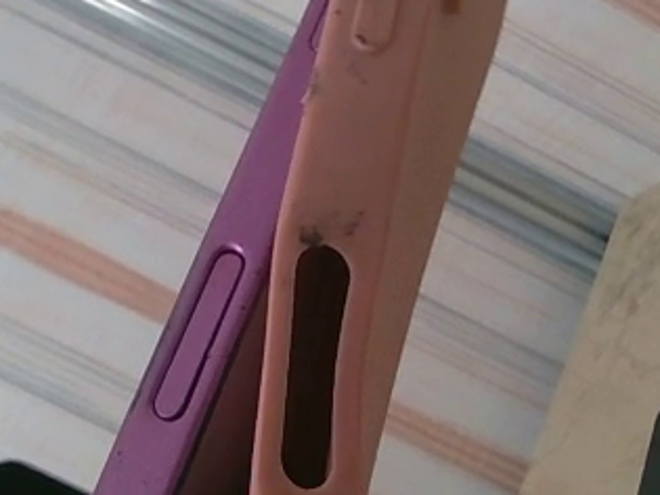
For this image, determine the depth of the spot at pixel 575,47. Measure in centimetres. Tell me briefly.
Its depth is about 63.3 cm.
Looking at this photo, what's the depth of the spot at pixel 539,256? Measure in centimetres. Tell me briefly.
83.4 cm from the camera.
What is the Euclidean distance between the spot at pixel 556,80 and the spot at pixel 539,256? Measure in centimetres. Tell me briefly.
Around 21.4 cm.
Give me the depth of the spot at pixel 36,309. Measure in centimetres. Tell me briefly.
That's 72.8 cm.
